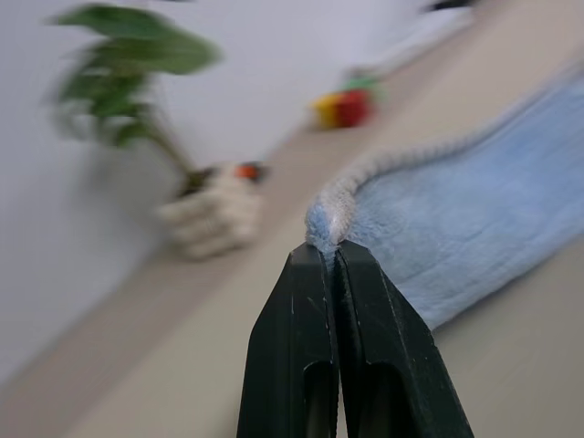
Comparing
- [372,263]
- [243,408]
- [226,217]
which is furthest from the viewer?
[226,217]

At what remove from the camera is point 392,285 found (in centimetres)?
7.4

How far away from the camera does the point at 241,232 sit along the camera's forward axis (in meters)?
0.41

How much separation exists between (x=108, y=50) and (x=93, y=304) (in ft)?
1.10

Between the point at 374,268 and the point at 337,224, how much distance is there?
18 mm

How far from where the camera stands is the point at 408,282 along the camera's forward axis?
0.12 meters

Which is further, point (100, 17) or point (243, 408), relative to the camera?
point (100, 17)

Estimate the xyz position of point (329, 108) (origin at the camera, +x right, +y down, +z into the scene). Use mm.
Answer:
(57, -168, 534)

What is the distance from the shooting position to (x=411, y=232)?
0.397ft

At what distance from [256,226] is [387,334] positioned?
1.258ft

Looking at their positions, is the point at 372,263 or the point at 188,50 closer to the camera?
the point at 372,263

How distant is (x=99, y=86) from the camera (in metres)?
0.32

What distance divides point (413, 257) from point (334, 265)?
45mm

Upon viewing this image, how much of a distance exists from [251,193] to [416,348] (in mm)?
406

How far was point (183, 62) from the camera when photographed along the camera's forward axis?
335mm

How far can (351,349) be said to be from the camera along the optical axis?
2.50 inches

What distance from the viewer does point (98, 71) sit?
31.9cm

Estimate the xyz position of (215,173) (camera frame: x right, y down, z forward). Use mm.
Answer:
(-89, -55, 424)

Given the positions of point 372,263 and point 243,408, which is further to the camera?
point 372,263

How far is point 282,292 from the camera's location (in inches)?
2.90

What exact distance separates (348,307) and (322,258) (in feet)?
0.06

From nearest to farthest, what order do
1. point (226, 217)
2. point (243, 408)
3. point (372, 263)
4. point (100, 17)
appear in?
point (243, 408) < point (372, 263) < point (100, 17) < point (226, 217)

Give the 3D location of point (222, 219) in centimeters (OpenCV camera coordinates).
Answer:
(-7.7, -0.1, 40.1)
